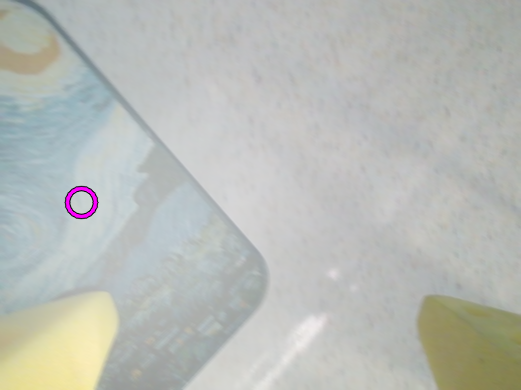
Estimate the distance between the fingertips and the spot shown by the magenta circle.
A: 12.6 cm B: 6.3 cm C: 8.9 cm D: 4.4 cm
B
